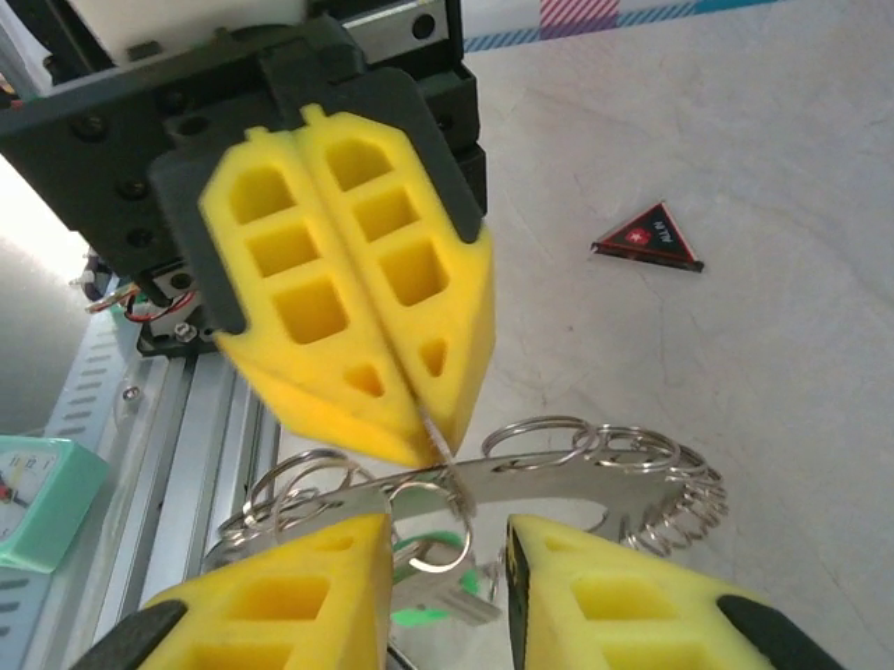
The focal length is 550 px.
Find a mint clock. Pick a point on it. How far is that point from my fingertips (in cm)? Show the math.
Where the fingertips would meet: pixel (449, 543), depth ≈ 9.3 cm
Mint clock: pixel (50, 478), depth ≈ 27.3 cm
Ahead = object depth - fingertip depth = 27.3 - 9.3 = 18.0 cm
Right of the fingertips ≈ -19.7 cm
Down from the fingertips ≈ 3.6 cm
Straight-line distance = √(ahead² + right² + down²) = √(18.0² + (-19.7)² + 3.6²) = 26.9 cm
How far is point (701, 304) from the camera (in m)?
0.328
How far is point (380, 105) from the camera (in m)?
0.106
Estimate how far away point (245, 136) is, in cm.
10.6
